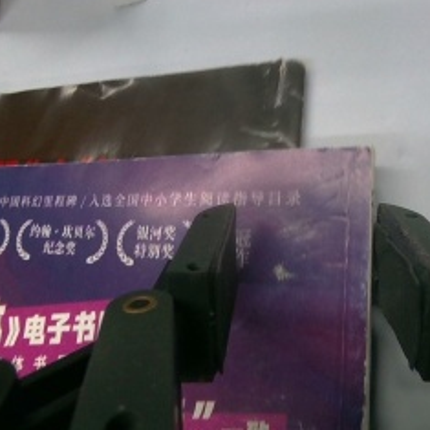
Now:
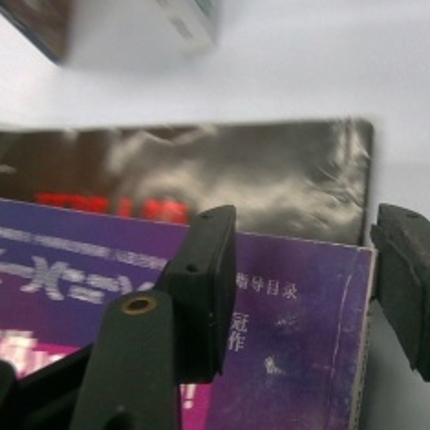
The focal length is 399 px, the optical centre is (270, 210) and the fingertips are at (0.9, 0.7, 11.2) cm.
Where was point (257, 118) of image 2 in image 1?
[191, 68]
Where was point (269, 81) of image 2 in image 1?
[203, 30]
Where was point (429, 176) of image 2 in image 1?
[360, 112]
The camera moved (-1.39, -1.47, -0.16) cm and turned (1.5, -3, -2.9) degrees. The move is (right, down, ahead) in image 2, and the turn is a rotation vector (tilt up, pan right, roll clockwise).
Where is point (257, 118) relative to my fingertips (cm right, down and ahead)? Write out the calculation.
Same point in image 1: (191, 68)
Lens distortion: small
With the camera's turn undone = (191, 68) rotated by (-1.5, 3, 2.9) degrees = (220, 78)
Parallax in y = 78 - 118 = -40 px
Pixels from centre = 78 - 210 = -132 px
Depth = (focal length * move down - pixels from centre * move ahead) / parallax = (399 * (-1.47) - (-132) * (-0.16)) / (-40) = (-586.53 - 21.12) / (-40) = -607.65 / (-40) = 15.2 cm
Right of the camera = (x - centre x) * depth / focal length = (257 - 270) * 15.2 / 399 = -0.5 cm
Down from the camera = (y - centre y) * depth / focal length = (118 - 210) * 15.2 / 399 = -3.5 cm
Offset = (right, down, depth) - fingertips = (-0.5, -3.5, 15.2) - (0.9, 0.7, 11.2) = (-1.4, -4.2, 4.0) cm
Between the fingers? no
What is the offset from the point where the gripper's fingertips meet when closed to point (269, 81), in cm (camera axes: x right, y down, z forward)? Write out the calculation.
Same point in image 1: (203, 30)
Lens distortion: small
With the camera's turn undone = (203, 30) rotated by (-1.5, 3, 2.9) degrees = (234, 41)
Parallax in y = 41 - 81 = -40 px
Pixels from centre = 41 - 210 = -169 px
Depth = (focal length * move down - pixels from centre * move ahead) / parallax = (399 * (-1.47) - (-169) * (-0.16)) / (-40) = (-586.53 - 27.04) / (-40) = -613.57 / (-40) = 15.3 cm
Right of the camera = (x - centre x) * depth / focal length = (269 - 270) * 15.3 / 399 = 0.0 cm
Down from the camera = (y - centre y) * depth / focal length = (81 - 210) * 15.3 / 399 = -4.9 cm
Offset = (right, down, depth) - fingertips = (0.0, -4.9, 15.3) - (0.9, 0.7, 11.2) = (-0.9, -5.6, 4.1) cm
Between the fingers? no
